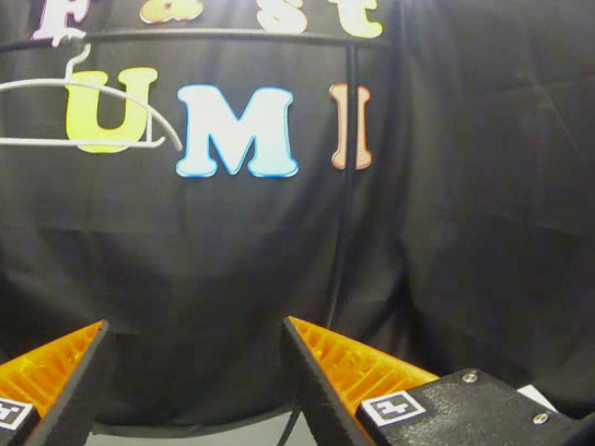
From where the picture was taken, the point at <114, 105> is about thirty-five inches away.
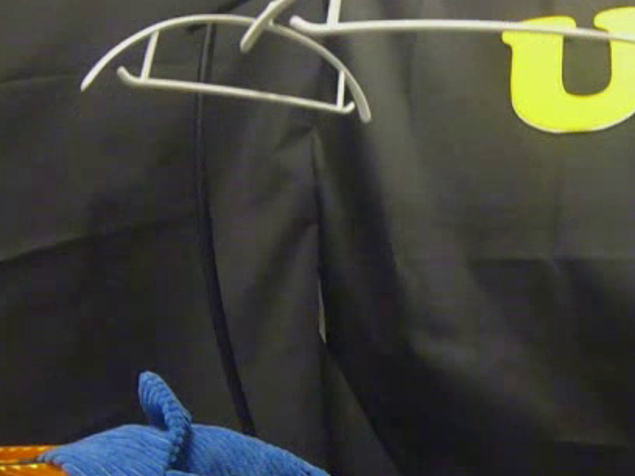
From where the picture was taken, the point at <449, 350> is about thirty-seven inches away.
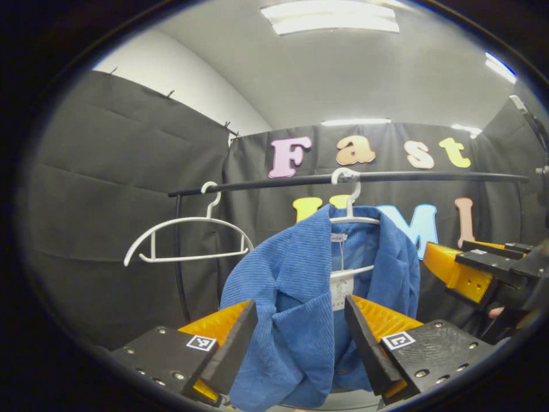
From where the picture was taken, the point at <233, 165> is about fifty-one inches away.
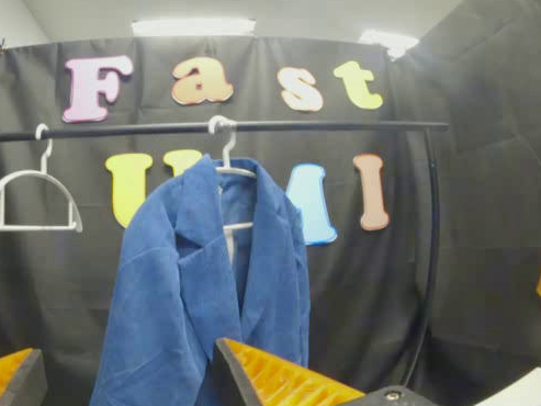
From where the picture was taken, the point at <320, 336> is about forty-three inches away.
